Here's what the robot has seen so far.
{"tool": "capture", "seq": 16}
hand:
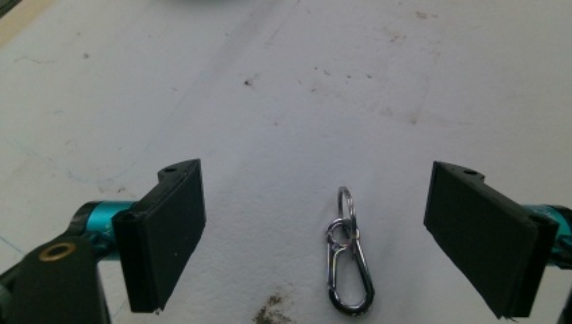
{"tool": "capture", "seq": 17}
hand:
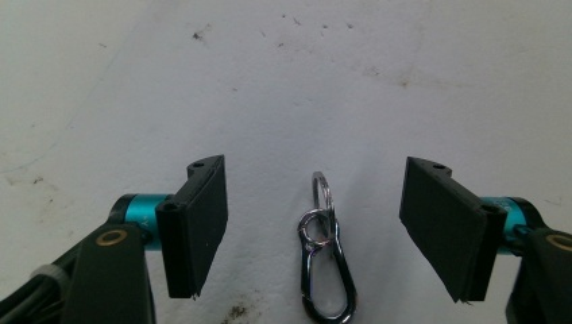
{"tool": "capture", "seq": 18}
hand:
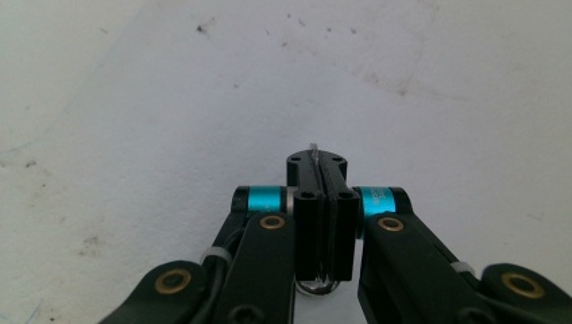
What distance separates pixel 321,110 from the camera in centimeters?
approximately 15.5 cm
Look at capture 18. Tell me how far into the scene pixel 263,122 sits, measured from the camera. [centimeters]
approximately 15.3 cm
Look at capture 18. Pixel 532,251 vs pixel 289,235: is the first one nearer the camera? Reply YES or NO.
NO
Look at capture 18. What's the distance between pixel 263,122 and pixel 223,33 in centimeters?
approximately 6.2 cm
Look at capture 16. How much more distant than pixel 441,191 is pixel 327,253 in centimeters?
approximately 7.0 cm
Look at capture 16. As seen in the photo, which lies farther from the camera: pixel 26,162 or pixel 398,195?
pixel 26,162
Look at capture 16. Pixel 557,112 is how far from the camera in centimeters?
approximately 17.9 cm
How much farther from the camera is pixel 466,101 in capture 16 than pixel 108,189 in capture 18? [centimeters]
4.5 cm
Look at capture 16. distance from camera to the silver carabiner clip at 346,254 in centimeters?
approximately 15.9 cm
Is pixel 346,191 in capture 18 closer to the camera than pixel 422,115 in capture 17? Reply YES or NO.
YES
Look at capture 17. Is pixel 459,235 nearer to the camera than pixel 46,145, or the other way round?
pixel 459,235
